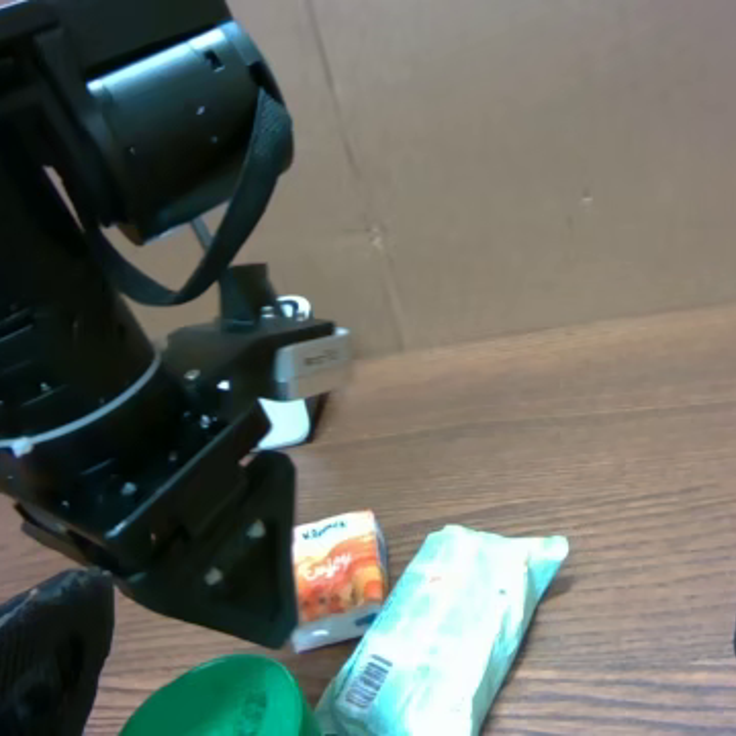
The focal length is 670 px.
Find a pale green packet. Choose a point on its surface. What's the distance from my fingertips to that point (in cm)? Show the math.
Where the fingertips would meet: at (421, 609), depth ~ 9.5 cm
Pale green packet: at (418, 683), depth ~ 28.2 cm
Forward = object depth - fingertip depth = 28.2 - 9.5 = 18.7 cm
Right of the fingertips ~ -0.2 cm
Down from the fingertips ~ 10.1 cm
Straight-line distance = sqrt(forward**2 + right**2 + down**2) = sqrt(18.7**2 + (-0.2)**2 + 10.1**2) = 21.3 cm
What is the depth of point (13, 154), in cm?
17.8
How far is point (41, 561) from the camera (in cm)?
47.2
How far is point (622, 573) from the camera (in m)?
0.336
